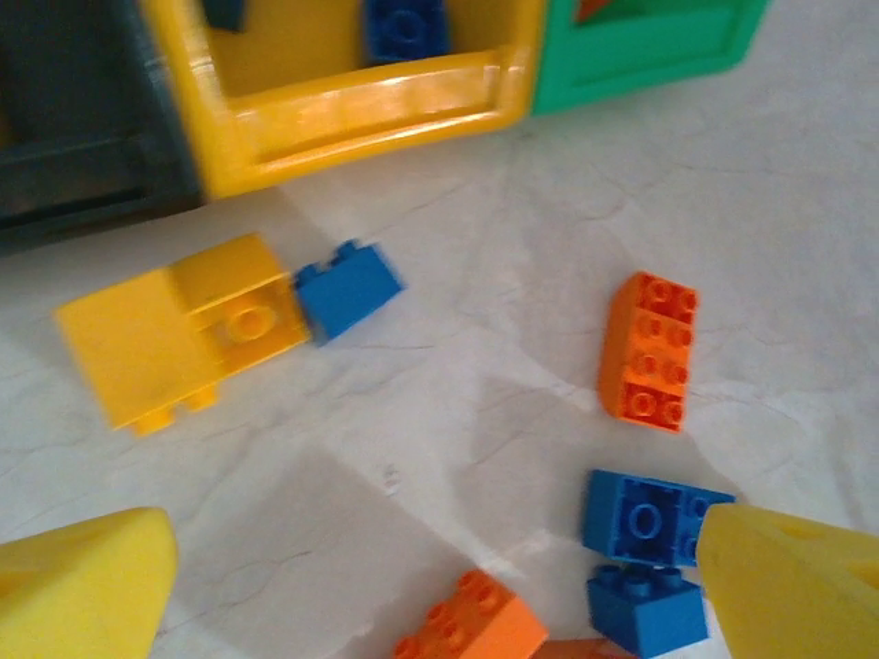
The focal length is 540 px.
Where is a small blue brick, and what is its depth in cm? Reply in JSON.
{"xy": [346, 288], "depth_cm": 17.5}
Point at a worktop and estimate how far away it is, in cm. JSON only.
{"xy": [769, 206], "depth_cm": 28.1}
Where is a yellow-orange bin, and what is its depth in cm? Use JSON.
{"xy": [359, 111], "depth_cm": 17.4}
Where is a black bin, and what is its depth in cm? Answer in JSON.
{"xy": [83, 153], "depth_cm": 14.5}
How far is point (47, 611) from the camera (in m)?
0.064
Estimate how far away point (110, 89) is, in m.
0.187
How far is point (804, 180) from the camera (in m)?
0.291
